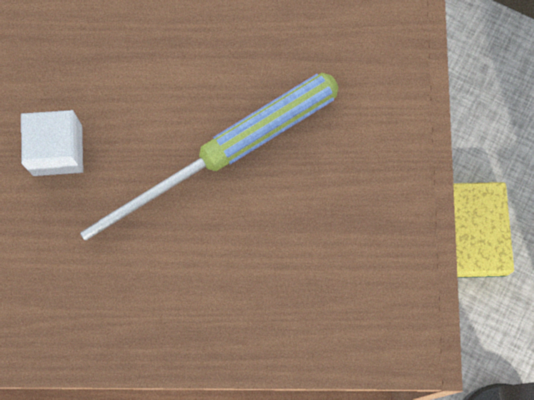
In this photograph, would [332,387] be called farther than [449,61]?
No

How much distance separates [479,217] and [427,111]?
53.2 cm

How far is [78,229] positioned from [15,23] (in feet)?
0.36

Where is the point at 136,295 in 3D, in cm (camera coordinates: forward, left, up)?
(42.9, 6.0, -4.4)

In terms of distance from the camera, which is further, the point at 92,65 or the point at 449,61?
the point at 449,61

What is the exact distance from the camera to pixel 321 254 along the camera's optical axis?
1.423 ft

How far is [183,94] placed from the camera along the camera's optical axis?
1.488ft

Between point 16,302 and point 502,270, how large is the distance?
24.65 inches

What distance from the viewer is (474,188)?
0.97m

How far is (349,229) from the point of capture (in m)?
0.44

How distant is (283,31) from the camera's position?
461 millimetres

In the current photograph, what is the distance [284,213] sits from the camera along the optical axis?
0.44 metres

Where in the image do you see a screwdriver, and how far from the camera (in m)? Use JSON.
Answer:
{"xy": [239, 139], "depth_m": 0.433}

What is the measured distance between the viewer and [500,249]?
95.2 centimetres

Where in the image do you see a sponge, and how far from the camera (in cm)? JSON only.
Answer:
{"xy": [482, 230], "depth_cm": 95.7}

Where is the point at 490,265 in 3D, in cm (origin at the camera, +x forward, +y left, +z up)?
(94.8, -22.5, -6.6)

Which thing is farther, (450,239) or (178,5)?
(178,5)

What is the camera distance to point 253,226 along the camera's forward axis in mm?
437

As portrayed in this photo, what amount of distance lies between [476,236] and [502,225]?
0.03m
